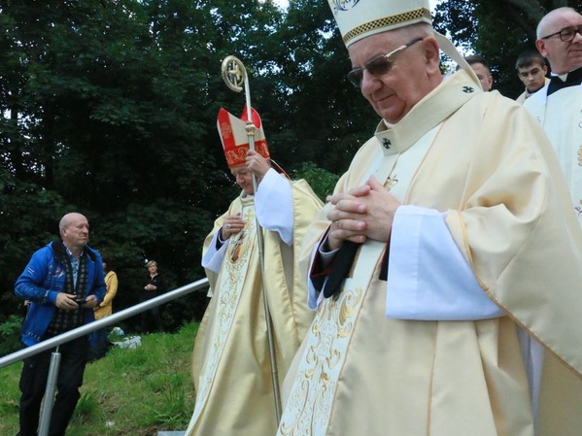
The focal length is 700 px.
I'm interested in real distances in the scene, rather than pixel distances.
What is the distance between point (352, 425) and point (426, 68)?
3.68 feet

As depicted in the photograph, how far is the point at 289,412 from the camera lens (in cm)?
227

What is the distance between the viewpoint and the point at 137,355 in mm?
7096

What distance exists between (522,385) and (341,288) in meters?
0.61

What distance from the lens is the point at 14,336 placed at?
14.4m

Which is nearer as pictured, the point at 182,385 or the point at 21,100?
the point at 182,385

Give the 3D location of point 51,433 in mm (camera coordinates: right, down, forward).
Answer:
(-1794, 1619, 5270)

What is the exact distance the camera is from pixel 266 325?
4150mm

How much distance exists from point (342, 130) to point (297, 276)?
16553 mm

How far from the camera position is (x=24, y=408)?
534cm

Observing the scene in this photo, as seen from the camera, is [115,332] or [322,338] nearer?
[322,338]

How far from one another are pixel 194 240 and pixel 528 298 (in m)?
16.2

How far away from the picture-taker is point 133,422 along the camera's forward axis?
5558 millimetres

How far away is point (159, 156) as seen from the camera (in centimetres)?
1798

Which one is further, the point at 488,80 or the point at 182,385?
the point at 182,385

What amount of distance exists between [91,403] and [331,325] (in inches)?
171

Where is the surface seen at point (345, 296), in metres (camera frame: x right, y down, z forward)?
(0.17, 0.24, 2.16)

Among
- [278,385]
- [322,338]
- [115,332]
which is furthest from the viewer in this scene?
[115,332]

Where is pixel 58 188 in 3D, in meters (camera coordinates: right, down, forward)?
(-5.92, -0.74, 17.85)

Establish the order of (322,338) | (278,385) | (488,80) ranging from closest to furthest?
(322,338) < (278,385) < (488,80)

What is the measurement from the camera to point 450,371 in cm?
182

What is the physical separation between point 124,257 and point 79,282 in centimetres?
1080

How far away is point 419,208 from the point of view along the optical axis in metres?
1.97
